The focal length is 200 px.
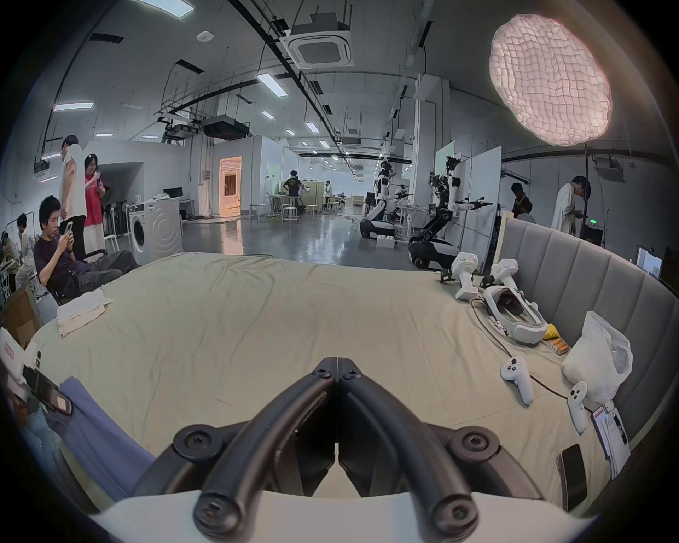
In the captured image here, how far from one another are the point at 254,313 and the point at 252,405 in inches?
11.99

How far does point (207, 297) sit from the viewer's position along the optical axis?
0.58 metres

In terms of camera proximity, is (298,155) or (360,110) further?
(298,155)

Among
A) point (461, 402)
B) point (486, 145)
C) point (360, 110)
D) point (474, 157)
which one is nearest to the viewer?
point (461, 402)

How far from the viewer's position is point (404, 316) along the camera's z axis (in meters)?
0.58

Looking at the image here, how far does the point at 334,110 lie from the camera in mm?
5810

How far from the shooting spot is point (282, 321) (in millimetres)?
521

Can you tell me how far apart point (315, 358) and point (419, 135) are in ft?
20.66

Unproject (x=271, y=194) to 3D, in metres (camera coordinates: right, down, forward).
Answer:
(-2.323, -2.629, 6.303)

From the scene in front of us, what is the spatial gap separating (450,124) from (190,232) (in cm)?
780.3

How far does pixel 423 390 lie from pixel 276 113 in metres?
7.99

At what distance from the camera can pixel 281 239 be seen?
142.67 inches

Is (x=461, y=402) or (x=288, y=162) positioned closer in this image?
(x=461, y=402)

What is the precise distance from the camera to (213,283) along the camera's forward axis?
2.252ft

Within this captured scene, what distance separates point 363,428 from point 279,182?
25.247 feet

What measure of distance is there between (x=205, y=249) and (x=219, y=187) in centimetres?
462.0

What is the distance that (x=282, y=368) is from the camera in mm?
368

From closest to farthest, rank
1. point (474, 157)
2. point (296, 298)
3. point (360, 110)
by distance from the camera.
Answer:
point (296, 298) < point (474, 157) < point (360, 110)

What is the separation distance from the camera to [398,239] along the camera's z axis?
3715mm

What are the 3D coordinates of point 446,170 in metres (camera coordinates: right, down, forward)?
(1.407, -1.335, 2.203)

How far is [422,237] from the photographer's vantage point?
2.50 metres

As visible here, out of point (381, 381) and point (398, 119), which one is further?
point (398, 119)

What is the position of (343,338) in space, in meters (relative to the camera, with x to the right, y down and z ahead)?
(0.009, 0.163, 0.477)
